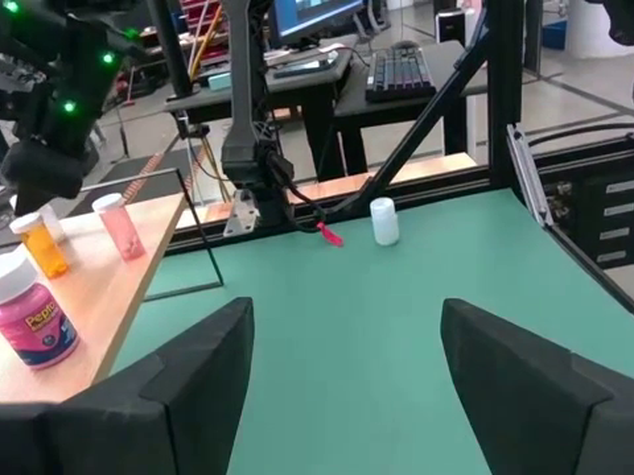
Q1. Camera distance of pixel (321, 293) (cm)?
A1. 54.4 cm.

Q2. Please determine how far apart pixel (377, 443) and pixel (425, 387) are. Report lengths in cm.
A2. 7.2 cm.

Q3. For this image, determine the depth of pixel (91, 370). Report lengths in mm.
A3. 291 mm.

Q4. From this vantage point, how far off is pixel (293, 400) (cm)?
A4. 41.4 cm.

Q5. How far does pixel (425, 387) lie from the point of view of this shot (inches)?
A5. 15.6 in.

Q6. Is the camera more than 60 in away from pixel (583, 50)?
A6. Yes.

